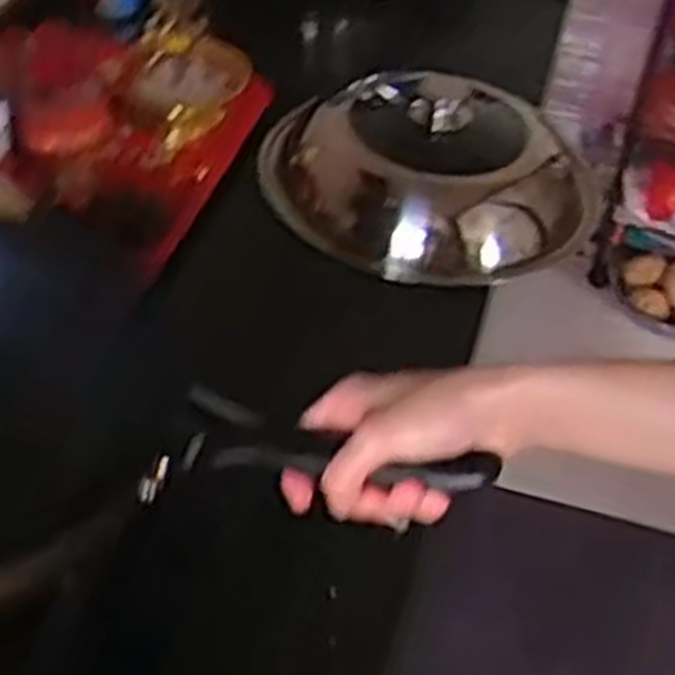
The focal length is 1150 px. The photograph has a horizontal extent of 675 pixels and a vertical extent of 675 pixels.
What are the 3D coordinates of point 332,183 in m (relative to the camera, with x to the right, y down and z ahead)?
(-0.005, -0.164, 1.218)

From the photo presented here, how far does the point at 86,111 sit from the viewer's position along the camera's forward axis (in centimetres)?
120.9

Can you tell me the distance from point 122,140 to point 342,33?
33.08 inches

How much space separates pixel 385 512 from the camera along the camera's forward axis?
0.62 metres

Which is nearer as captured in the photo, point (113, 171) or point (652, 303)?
point (113, 171)

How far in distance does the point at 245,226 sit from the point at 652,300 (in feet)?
4.67

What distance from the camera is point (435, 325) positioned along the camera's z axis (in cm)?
114.6

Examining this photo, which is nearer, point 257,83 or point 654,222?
point 257,83

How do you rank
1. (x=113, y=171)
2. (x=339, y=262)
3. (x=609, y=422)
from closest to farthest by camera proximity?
(x=609, y=422) → (x=339, y=262) → (x=113, y=171)

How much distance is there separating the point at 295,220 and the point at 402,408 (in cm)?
62.8

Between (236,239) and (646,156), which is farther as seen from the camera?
(646,156)

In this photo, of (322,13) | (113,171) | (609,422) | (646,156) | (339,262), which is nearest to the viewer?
(609,422)

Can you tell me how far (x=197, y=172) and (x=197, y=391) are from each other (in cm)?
41.3

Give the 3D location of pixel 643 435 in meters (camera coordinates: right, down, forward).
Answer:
(0.152, 0.049, 0.577)

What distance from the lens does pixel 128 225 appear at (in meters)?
1.08

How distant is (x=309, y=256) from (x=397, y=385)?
548mm

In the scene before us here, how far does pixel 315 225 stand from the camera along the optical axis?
1207 mm

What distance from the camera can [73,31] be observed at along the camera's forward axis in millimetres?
1276

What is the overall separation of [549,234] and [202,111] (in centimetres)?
41.0

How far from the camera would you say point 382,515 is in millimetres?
620

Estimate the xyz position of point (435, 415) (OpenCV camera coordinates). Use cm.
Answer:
(5.1, 4.0, 59.7)

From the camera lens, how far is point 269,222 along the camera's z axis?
3.912ft

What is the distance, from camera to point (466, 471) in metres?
0.61
